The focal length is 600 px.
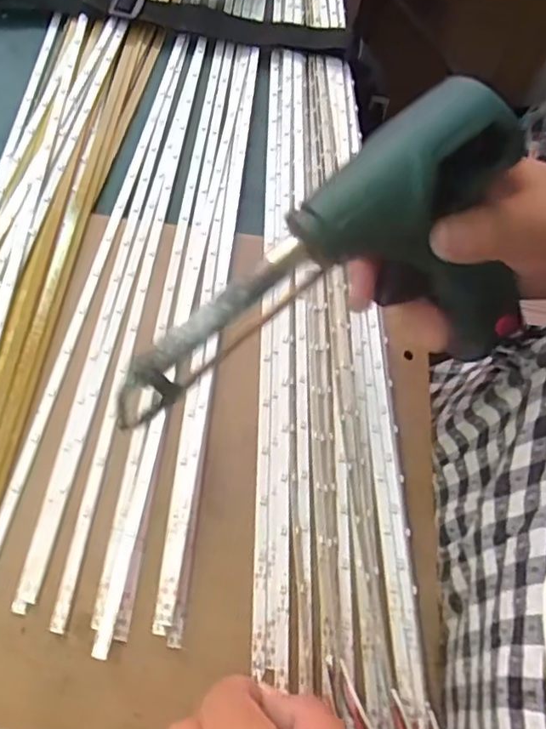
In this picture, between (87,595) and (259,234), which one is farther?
(259,234)

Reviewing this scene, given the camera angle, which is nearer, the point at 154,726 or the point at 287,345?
the point at 154,726

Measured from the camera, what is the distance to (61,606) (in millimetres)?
272

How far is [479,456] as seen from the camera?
0.295 metres

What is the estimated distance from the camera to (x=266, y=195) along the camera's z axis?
14.78 inches

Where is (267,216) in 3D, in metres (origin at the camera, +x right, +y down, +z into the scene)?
(-0.006, -0.093, 0.367)

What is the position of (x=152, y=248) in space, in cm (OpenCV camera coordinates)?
(-7.4, -7.1, 34.9)

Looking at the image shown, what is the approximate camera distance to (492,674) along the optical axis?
23.4cm

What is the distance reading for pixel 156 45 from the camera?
0.406 meters

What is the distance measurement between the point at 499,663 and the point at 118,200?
29.6cm

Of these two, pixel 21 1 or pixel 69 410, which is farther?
pixel 21 1

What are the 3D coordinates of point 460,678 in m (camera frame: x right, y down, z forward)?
(0.073, 0.125, 0.270)

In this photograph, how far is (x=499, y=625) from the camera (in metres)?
0.236

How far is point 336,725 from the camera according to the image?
25.3 cm

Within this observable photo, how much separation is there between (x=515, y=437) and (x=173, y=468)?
0.154 meters

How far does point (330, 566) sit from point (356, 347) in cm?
11.5

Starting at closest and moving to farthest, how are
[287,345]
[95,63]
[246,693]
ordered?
1. [246,693]
2. [287,345]
3. [95,63]

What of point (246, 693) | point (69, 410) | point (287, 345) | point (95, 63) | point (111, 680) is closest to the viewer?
point (246, 693)

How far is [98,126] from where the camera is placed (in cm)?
36.9

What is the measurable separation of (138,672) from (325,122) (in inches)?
13.17

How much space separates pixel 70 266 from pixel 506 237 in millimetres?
227

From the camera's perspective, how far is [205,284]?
344 millimetres

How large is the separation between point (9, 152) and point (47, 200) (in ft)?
0.171
